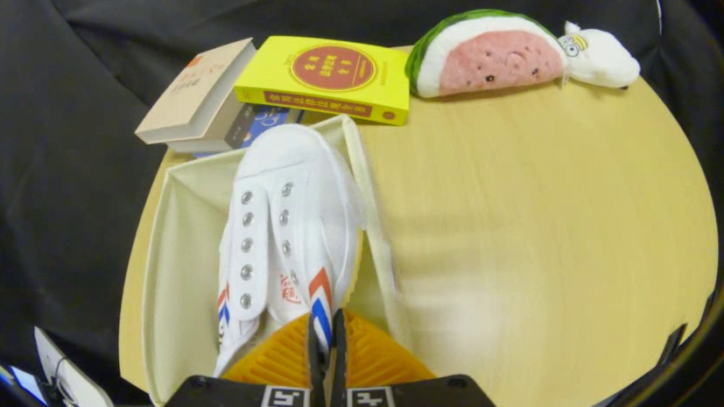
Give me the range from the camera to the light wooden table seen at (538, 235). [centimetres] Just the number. 29.0
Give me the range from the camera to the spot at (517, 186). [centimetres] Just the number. 33.0
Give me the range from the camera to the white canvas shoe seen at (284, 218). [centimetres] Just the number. 15.2
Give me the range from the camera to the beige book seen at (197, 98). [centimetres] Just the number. 37.4
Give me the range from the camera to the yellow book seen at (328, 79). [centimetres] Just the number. 38.5
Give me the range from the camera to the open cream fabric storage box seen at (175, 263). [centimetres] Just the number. 22.2
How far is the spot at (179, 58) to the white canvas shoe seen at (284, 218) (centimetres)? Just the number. 75.3
